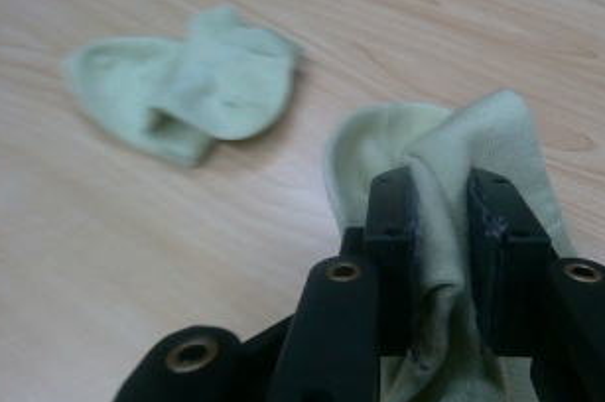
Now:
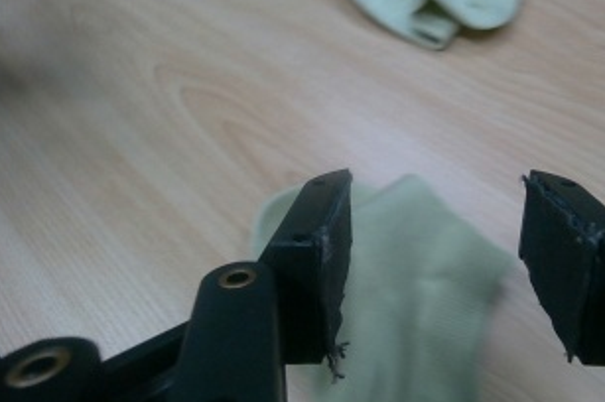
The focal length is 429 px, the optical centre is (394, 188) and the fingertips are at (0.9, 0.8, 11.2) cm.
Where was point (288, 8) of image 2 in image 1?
[13, 123]
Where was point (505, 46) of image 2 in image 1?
[277, 149]
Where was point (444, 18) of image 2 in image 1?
[189, 131]
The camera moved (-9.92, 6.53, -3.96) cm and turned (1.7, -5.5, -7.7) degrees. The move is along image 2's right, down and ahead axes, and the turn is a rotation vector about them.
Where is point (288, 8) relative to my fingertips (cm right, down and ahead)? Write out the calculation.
Match in image 1: (13, 123)
Lens distortion: small
Without the rotation = (13, 123) rotated by (-1.7, 5.5, 7.7) degrees = (93, 96)
Disparity in x = 93 − 288 = -195 px
Pixels from centre = 93 − 394 = -301 px
Depth = (focal length × move right − pixels from centre × move ahead) / disparity = (429 × (-9.92) − (-301) × (-3.96)) / (-195) = (-4255.68 − 1191.96) / (-195) = -5447.64 / (-195) = 27.9 cm
Right of the camera = (x − centre x) × depth / focal length = (288 − 394) × 27.9 / 429 = -6.9 cm
Down from the camera = (y − centre y) × depth / focal length = (8 − 188) × 27.9 / 429 = -11.7 cm
Offset = (right, down, depth) − fingertips = (-6.9, -11.7, 27.9) − (0.9, 0.8, 11.2) = (-7.8, -12.5, 16.7) cm
Between the fingers? no
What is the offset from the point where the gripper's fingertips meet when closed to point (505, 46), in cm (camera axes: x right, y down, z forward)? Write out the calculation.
Match in image 1: (277, 149)
Lens distortion: small
Without the rotation = (277, 149) rotated by (-1.7, 5.5, 7.7) degrees = (326, 150)
Disparity in x = 326 − 505 = -179 px
Pixels from centre = 326 − 394 = -68 px
Depth = (focal length × move right − pixels from centre × move ahead) / disparity = (429 × (-9.92) − (-68) × (-3.96)) / (-179) = (-4255.68 − 269.28) / (-179) = -4524.96 / (-179) = 25.3 cm
Right of the camera = (x − centre x) × depth / focal length = (505 − 394) × 25.3 / 429 = 6.5 cm
Down from the camera = (y − centre y) × depth / focal length = (46 − 188) × 25.3 / 429 = -8.4 cm
Offset = (right, down, depth) − fingertips = (6.5, -8.4, 25.3) − (0.9, 0.8, 11.2) = (5.6, -9.2, 14.1) cm
Between the fingers? no
